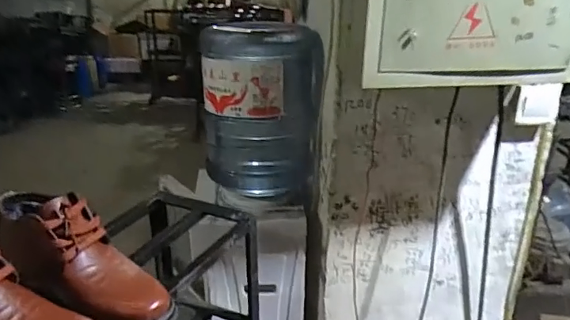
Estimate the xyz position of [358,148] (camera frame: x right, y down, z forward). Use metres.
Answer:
(0.154, -0.024, 1.032)

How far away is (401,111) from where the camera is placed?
103.2 centimetres

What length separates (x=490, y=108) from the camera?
1064mm

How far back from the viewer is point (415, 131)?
106.0cm

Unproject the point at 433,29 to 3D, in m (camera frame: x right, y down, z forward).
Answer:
(0.245, -0.215, 0.811)

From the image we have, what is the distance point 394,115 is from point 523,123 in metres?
0.287

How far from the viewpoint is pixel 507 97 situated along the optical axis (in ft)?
3.392

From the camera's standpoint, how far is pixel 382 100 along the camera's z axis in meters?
1.012

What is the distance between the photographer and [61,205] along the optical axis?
599 mm

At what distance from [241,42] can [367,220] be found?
0.481 meters

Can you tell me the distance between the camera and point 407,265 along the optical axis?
117.3 cm

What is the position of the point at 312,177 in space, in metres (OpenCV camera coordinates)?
(0.064, 0.042, 1.156)

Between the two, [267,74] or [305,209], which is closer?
[267,74]

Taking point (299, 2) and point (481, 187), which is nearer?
point (481, 187)

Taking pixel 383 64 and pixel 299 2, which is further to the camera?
pixel 299 2

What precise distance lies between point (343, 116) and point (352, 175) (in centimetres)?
13.4

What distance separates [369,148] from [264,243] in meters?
0.324

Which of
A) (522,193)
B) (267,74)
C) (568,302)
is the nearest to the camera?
(267,74)

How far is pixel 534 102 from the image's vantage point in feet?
3.437

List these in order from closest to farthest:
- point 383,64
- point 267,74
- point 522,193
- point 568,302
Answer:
point 383,64 → point 267,74 → point 522,193 → point 568,302

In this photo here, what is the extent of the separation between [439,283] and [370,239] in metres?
0.240

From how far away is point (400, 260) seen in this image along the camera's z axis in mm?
1169

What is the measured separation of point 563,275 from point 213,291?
1.480 meters
